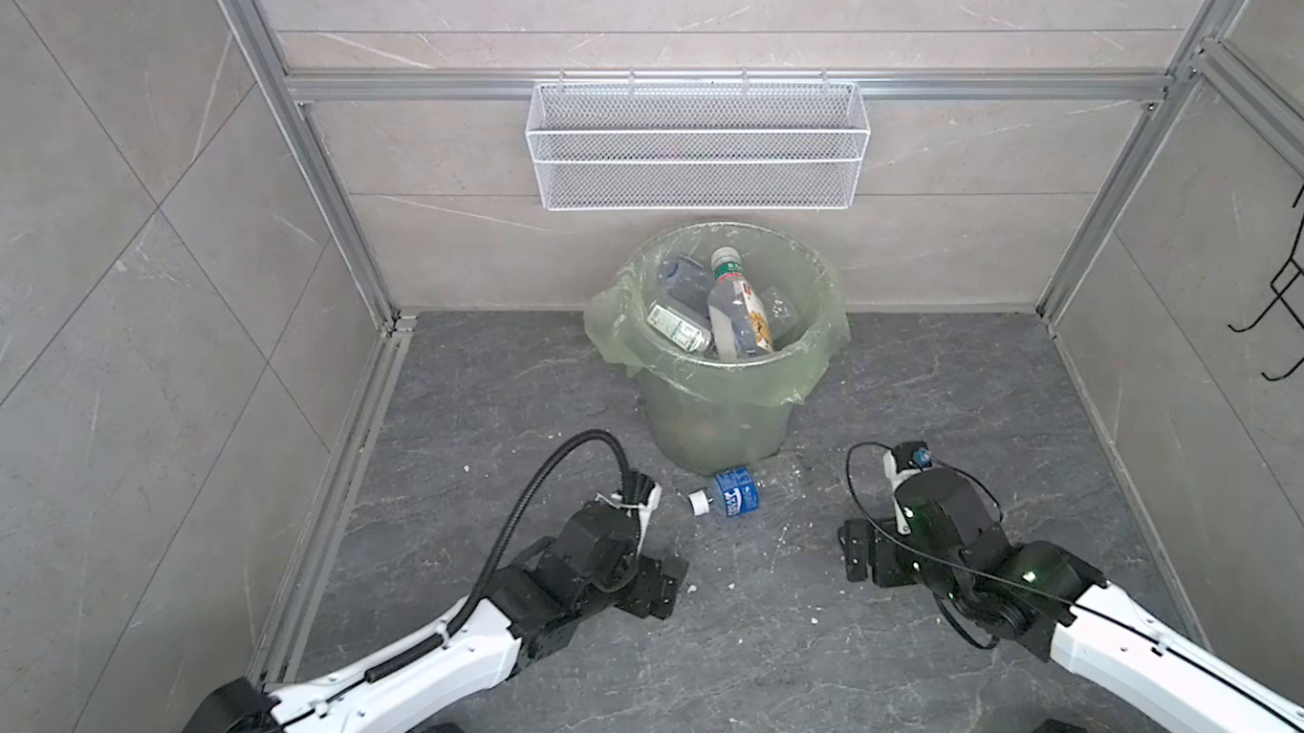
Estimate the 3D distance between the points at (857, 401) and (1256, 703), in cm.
68.1
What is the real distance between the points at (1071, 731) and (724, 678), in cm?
36.9
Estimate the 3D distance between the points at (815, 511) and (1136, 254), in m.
0.635
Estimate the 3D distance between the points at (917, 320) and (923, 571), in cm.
64.5
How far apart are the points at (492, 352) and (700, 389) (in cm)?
48.6
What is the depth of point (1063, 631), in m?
0.527
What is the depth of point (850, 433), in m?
1.071
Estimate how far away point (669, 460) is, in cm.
103.2
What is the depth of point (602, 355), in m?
0.896
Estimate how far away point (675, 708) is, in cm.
82.0
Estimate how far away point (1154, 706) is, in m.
0.495
